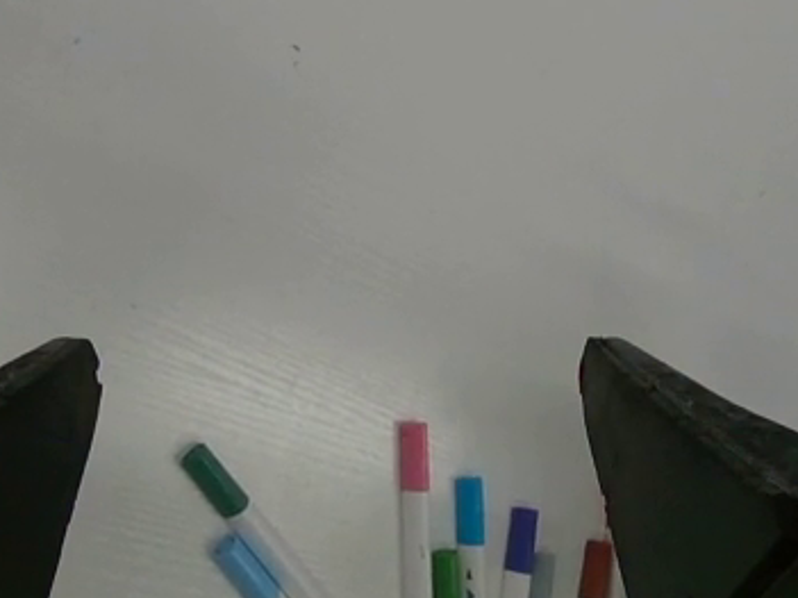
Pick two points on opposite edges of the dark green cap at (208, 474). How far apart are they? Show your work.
Real span ≈ 3.3 cm
Endpoints: (186, 449), (239, 511)
Span in the image = √((239 − 186)² + (511 − 449)²) = 82 px
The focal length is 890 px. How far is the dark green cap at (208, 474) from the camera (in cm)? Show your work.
Distance from the camera = focal length × real span / span in the image = 890 × 3.3 / 82 = 35.8 cm
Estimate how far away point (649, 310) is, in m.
0.49
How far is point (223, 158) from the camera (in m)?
0.37
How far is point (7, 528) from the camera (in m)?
0.11
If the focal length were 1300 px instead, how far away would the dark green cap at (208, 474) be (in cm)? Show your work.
Distance from the camera = focal length × real span / span in the image = 1300 × 3.3 / 82 = 52.3 cm
